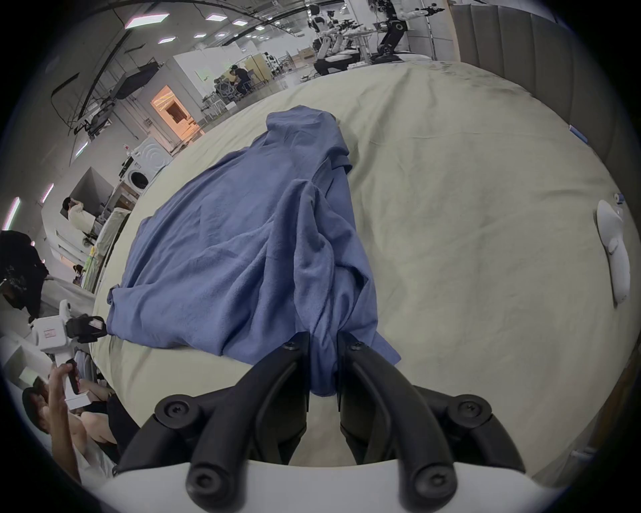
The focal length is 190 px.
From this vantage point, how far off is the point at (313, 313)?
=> 103 mm
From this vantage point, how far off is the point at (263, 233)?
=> 159 mm
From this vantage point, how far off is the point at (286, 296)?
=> 124 mm
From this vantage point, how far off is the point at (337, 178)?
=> 163 mm
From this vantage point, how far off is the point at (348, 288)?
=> 110 mm
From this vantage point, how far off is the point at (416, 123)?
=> 195 mm
